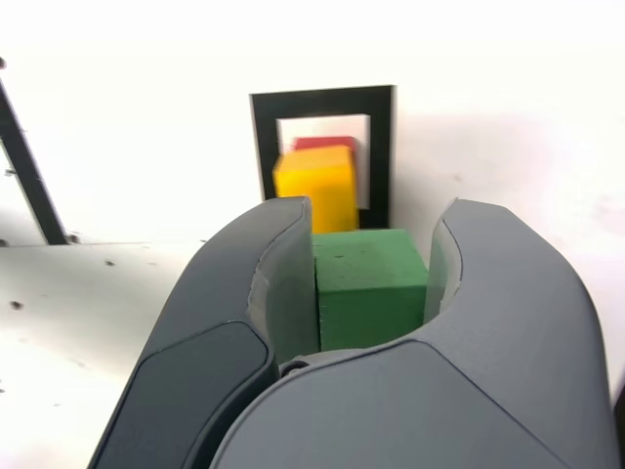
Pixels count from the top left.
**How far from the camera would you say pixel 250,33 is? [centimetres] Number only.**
24.0

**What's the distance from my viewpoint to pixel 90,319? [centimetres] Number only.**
35.5

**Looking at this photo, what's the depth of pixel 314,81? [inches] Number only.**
9.9

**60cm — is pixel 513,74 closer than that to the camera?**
yes

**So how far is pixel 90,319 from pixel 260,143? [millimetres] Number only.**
238

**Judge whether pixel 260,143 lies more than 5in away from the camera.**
yes

